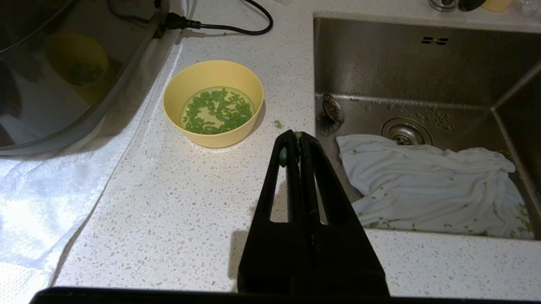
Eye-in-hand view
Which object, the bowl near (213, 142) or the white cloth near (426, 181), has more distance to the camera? I think the white cloth.
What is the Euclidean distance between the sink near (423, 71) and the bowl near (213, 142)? My estimate is 437 millimeters.
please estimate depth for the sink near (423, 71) Depth: 521 millimeters.
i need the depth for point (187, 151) I'd estimate 342 millimeters.
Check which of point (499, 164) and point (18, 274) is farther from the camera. I think point (499, 164).
